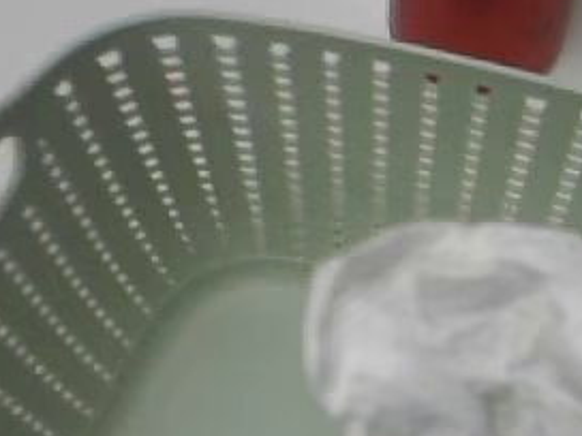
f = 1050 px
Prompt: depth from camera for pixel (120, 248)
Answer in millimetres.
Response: Around 252 mm

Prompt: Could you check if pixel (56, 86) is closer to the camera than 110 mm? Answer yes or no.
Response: No

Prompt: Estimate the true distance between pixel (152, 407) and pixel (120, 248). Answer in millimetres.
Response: Around 42 mm

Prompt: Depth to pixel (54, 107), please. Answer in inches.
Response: Around 8.7 in

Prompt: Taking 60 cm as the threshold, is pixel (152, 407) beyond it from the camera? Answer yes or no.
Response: No

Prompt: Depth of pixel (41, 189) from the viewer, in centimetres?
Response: Around 22.3 cm

